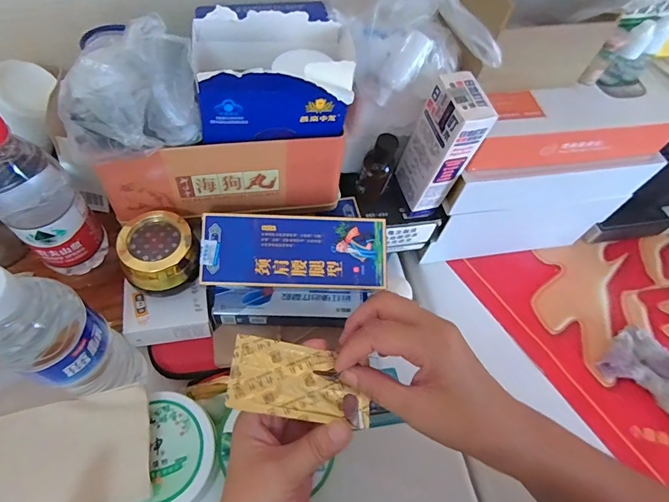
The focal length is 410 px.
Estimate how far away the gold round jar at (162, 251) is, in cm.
35.9
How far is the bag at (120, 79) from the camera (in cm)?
28.5
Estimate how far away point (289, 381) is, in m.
0.287
